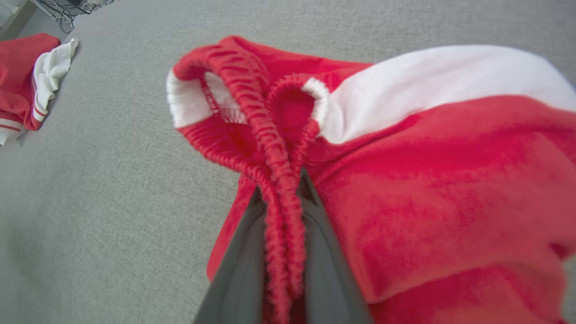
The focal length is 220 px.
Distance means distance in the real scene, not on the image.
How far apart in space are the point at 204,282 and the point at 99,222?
0.401 feet

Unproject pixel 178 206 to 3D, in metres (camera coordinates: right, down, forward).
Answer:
(-0.078, 0.034, 0.158)

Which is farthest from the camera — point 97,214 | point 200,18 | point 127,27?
point 127,27

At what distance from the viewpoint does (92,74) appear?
276 mm

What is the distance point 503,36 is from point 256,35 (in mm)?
180

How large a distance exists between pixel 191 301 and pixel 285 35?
210mm

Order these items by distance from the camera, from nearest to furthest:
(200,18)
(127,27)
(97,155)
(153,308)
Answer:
(153,308) < (97,155) < (200,18) < (127,27)

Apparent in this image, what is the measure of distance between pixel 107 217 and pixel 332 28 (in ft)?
0.80

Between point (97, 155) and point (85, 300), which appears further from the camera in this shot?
point (97, 155)

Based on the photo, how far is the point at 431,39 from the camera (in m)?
0.14

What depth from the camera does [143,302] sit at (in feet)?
0.48

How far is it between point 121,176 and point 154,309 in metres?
0.11

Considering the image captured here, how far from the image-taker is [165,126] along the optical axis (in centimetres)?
19.1

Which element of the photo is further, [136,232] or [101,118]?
[101,118]

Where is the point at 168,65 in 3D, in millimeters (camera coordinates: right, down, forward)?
(-122, -97, 223)

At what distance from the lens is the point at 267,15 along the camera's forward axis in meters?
0.21

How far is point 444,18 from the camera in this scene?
0.15 m

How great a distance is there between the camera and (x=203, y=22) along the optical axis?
0.776 ft

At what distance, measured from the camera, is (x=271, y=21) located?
0.657ft

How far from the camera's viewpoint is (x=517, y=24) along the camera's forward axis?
0.13 m

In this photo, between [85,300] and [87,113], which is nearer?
[85,300]

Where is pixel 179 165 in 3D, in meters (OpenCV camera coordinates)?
(-0.083, 0.005, 0.170)

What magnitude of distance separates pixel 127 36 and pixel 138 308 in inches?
12.65
